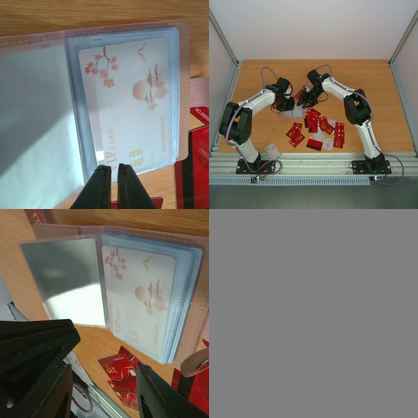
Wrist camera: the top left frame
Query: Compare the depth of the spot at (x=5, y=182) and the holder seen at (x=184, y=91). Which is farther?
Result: The holder seen at (x=184, y=91)
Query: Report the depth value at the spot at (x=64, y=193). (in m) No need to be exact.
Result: Approximately 0.13 meters
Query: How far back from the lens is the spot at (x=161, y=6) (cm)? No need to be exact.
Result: Approximately 13 centimeters
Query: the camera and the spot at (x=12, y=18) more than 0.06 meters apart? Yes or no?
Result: Yes
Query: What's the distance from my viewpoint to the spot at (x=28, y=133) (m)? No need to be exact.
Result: Approximately 0.11 meters
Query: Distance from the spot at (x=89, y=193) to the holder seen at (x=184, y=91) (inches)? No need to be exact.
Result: Approximately 4 inches
